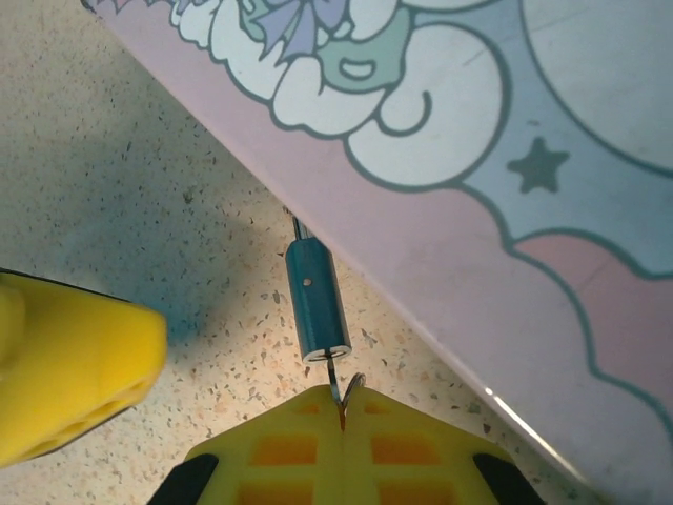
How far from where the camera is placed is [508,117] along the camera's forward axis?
0.04 meters

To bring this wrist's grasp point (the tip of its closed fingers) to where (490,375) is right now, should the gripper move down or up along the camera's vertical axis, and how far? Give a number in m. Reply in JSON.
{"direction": "up", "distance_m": 0.022}

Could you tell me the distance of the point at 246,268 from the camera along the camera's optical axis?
163 millimetres

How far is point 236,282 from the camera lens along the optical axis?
0.540 ft

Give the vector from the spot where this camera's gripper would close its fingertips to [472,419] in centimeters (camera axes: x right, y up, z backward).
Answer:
(3.5, -1.0, -1.8)

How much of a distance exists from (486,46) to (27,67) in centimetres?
39.0

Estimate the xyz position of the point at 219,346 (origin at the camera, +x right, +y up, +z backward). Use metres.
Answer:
(-0.047, -0.036, -0.164)

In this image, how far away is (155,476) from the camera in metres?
0.17

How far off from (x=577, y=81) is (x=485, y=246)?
0.02 metres

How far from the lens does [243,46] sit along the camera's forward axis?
0.228 feet

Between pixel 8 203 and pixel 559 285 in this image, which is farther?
pixel 8 203

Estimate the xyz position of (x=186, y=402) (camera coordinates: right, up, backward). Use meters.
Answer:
(-0.062, -0.060, -0.168)

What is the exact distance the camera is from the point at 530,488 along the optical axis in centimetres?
5.5

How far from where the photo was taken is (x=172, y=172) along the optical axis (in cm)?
19.8

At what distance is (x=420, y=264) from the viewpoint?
0.158 feet

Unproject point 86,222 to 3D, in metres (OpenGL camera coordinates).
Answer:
(-0.143, 0.019, -0.232)

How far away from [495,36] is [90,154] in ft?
0.85

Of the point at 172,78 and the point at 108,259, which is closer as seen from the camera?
the point at 172,78

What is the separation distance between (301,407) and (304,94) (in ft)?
0.19

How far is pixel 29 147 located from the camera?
11.38 inches

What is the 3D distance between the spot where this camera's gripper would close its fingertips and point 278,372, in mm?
59

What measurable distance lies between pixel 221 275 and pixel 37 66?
270 millimetres

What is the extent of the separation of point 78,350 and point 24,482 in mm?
174

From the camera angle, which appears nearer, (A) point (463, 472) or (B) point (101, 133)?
(A) point (463, 472)

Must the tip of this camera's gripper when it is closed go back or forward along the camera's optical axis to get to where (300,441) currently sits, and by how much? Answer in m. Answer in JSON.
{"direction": "back", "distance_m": 0.021}

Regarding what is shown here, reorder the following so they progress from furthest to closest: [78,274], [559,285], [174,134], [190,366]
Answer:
1. [78,274]
2. [174,134]
3. [190,366]
4. [559,285]

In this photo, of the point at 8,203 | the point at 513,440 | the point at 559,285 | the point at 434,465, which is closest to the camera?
the point at 559,285
